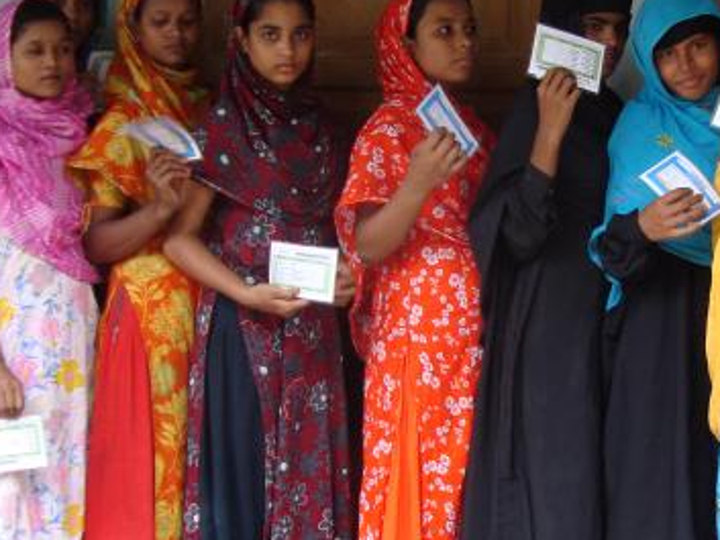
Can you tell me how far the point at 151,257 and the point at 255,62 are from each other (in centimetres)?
59

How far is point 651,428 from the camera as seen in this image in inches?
144

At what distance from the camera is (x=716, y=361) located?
139 inches

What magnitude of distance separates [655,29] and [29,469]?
1918 millimetres

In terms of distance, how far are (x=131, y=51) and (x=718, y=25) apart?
1.64m

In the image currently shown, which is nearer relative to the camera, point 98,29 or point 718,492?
point 718,492

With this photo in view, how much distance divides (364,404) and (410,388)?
24 cm

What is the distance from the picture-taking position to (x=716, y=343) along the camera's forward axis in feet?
11.6

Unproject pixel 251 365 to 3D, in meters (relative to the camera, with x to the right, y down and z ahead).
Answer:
(-0.28, 0.25, 3.98)

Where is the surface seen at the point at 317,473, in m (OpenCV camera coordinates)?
(-0.11, 0.54, 3.98)

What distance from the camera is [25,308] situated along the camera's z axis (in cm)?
395

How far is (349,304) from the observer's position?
415 centimetres

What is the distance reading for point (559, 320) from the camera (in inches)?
148

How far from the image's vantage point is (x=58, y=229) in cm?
400

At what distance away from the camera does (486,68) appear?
4669mm

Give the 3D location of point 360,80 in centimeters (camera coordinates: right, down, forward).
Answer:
(0, -60, 479)

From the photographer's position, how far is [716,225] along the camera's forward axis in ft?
11.8

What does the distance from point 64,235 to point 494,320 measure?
3.77 ft

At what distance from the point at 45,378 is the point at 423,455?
99 centimetres
